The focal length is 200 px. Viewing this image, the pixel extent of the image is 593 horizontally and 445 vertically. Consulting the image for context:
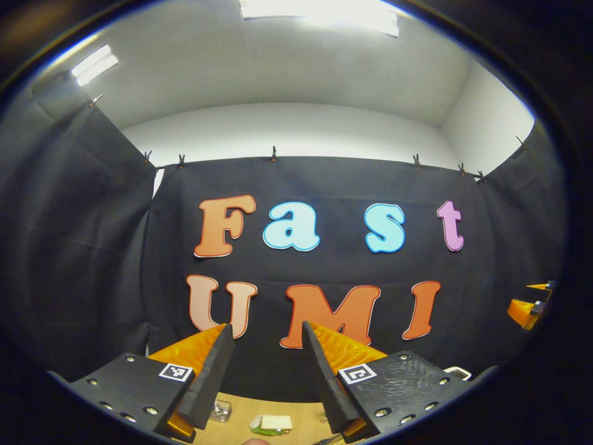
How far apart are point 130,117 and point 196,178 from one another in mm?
2039

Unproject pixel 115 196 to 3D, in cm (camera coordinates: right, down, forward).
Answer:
(-77.3, -13.3, 56.5)

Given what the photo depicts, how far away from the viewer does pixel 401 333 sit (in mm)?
567

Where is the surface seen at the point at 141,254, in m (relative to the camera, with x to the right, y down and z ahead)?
(-0.675, 0.161, 0.648)

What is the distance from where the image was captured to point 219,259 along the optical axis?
0.68m

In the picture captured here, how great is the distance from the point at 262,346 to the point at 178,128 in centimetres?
201.1

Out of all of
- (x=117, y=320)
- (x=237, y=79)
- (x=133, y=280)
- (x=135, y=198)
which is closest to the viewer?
(x=117, y=320)

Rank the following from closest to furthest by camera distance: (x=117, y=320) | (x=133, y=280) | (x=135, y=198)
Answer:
(x=117, y=320), (x=133, y=280), (x=135, y=198)

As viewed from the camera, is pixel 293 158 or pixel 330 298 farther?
pixel 293 158

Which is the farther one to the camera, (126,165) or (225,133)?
(225,133)

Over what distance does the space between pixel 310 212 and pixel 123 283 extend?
2.758 ft

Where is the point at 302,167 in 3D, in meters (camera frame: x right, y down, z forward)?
(0.033, -0.272, 0.820)

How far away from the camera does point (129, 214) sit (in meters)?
0.64

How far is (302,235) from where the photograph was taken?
697mm

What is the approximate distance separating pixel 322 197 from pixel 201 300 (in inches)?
25.48

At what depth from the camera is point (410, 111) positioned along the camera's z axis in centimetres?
163.2

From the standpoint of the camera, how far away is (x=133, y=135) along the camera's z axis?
143.7cm

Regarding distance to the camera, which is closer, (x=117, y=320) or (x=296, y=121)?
(x=117, y=320)

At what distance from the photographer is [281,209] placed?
0.74 metres

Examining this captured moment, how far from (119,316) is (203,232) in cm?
56.8

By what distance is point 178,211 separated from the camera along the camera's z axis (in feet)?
2.51

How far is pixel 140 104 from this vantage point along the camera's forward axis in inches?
49.60

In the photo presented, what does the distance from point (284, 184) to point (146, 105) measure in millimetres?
2153
